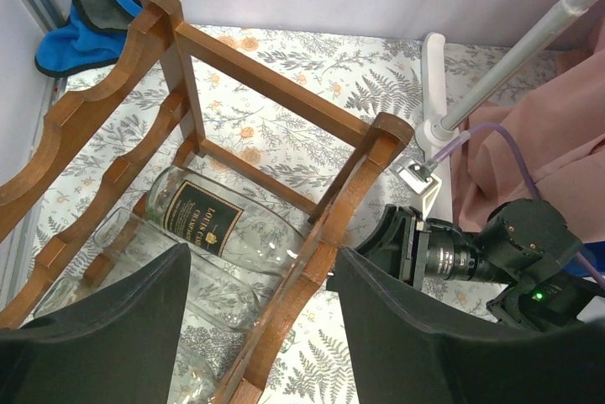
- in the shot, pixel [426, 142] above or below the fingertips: Above.
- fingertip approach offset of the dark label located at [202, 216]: 159 mm.
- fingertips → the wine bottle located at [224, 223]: 241 mm.
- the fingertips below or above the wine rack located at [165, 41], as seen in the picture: Below.
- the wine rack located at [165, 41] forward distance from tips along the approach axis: 208 mm.
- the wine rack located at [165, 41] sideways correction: Left 83 mm.
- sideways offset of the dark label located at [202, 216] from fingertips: Left 71 mm.
